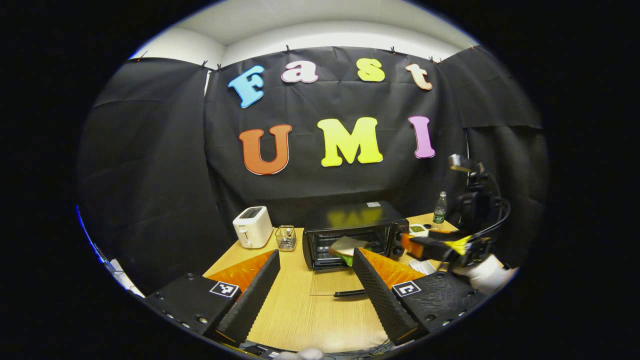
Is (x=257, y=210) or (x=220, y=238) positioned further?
(x=220, y=238)

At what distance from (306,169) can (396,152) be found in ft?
1.706

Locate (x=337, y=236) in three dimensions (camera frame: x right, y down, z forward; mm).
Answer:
(82, 252, 639)

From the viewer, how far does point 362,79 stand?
0.763m

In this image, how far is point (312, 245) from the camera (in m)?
0.480

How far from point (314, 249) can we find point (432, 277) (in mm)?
486

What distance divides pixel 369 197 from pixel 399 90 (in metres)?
0.792

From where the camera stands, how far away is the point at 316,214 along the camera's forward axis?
570 millimetres

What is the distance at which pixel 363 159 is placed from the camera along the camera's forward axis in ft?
2.755

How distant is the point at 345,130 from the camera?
82.9cm

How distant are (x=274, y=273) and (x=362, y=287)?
0.413 meters

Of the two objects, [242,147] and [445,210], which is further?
[242,147]

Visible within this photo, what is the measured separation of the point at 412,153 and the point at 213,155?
120.7cm

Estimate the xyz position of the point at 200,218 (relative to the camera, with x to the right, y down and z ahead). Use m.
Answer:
(-0.684, 0.231, 0.722)

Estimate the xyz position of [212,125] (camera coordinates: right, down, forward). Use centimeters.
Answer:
(-67.4, -42.4, 78.8)

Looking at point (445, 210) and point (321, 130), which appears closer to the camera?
point (445, 210)

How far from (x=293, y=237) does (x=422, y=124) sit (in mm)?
1023

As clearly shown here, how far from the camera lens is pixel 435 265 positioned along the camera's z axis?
35.9cm

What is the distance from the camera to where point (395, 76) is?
0.725 meters

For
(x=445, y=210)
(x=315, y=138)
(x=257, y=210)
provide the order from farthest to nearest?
(x=315, y=138) → (x=257, y=210) → (x=445, y=210)

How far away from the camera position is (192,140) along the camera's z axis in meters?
0.680

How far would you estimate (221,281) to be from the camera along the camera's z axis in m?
0.072

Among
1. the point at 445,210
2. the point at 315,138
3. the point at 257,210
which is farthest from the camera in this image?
the point at 315,138
